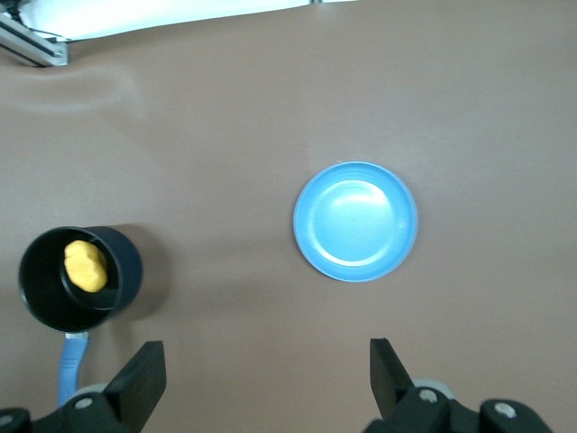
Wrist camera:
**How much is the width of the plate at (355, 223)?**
approximately 20.0 centimeters

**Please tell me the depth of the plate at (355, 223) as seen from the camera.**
approximately 58.3 centimeters

